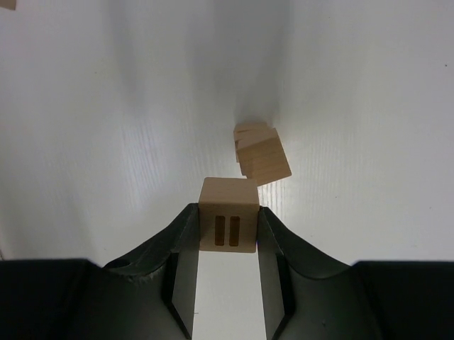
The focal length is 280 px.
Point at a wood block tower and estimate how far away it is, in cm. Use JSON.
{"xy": [259, 158], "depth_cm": 18.4}
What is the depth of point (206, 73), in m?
0.255
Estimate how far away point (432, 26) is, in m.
0.229
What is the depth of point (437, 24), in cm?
22.8
